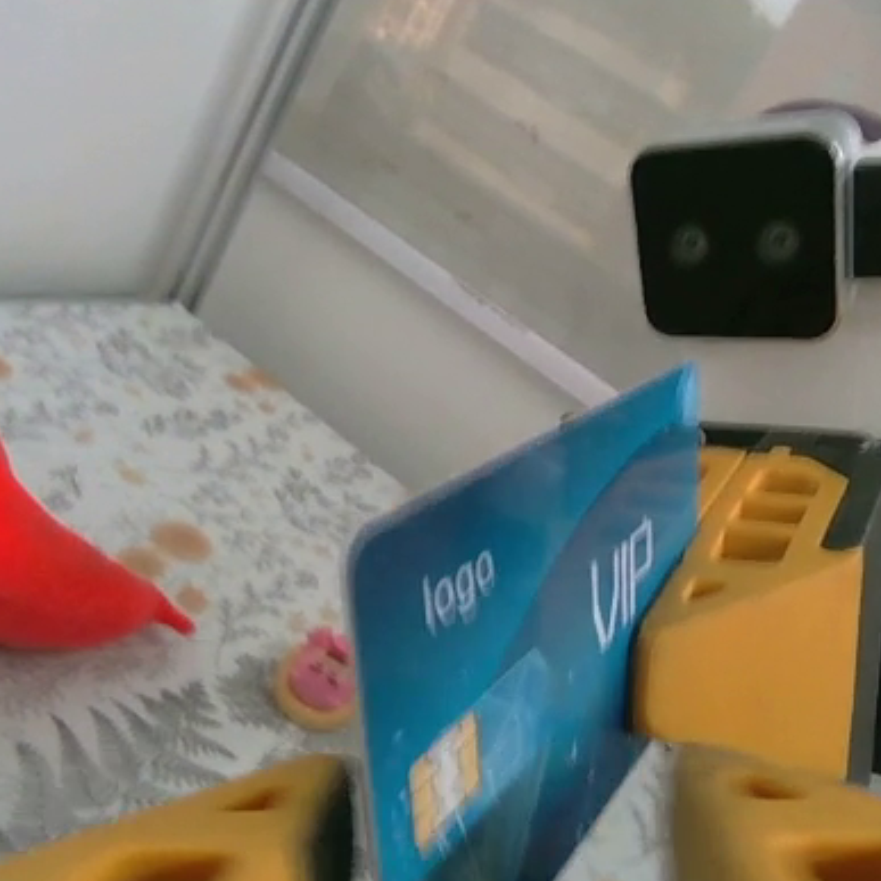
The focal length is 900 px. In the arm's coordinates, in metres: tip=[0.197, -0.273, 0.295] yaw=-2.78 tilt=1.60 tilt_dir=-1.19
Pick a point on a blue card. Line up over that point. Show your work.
Blue card: at (504, 590)
Going straight down, the gripper lands at: (509, 794)
Gap right in the picture ~ -0.012 m
Gap up in the picture ~ 0.001 m
Picture right, in the arm's axes = (cos(yaw), sin(yaw)) = (cos(-2.78), sin(-2.78)) = (-0.935, -0.354)
Picture up, in the arm's axes = (-sin(yaw), cos(yaw)) = (0.354, -0.935)
Move = gap right * picture right + gap up * picture up = -0.012 * (-0.935, -0.354) + 0.001 * (0.354, -0.935) = (0.012, 0.003) m
New position = tip + move = (0.197, -0.273) + (0.012, 0.003) = (0.209, -0.270) m
Length of the move = sqrt(0.012**2 + 0.003**2) = 0.012 m
Lined up to begin with (within 0.02 m)? 0.012 < 0.02, so yes
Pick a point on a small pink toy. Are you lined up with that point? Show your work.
Small pink toy: at (315, 674)
Going straight down, the gripper lands at: (509, 794)
Gap right in the picture ~ 0.021 m (measured parallel to the ground, though from here the point appears left of the landing spot)
Gap up in the picture ~ 0.331 m
Picture right, in the arm's axes = (cos(yaw), sin(yaw)) = (cos(-2.78), sin(-2.78)) = (-0.935, -0.354)
Picture up, in the arm's axes = (-sin(yaw), cos(yaw)) = (0.354, -0.935)
Move = gap right * picture right + gap up * picture up = 0.021 * (-0.935, -0.354) + 0.331 * (0.354, -0.935) = (0.098, -0.317) m
New position = tip + move = (0.197, -0.273) + (0.098, -0.317) = (0.295, -0.590) m
Length of the move = sqrt(0.098**2 + (-0.317)**2) = 0.332 m
Lined up (within 0.02 m)? 0.332 >= 0.02, so no
